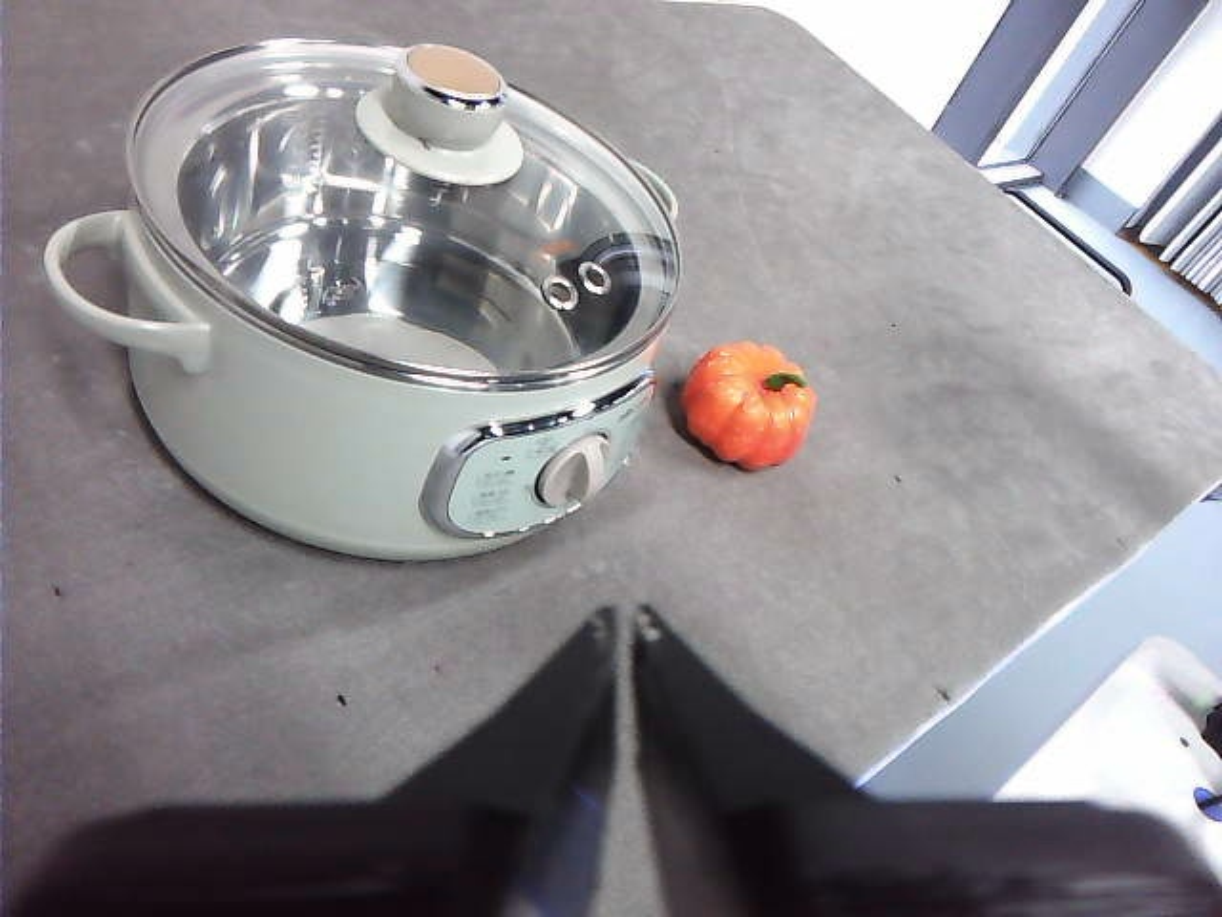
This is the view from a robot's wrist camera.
farther item, the knob near (575, 472) vs the lid = The lid.
true distance the knob near (575, 472) to the short green stem near (778, 381) = 7.3 inches.
grip width for the knob near (575, 472) = 1.5 inches.
the lid overall length = 9.4 inches.
the short green stem z distance from camera = 20.4 inches.
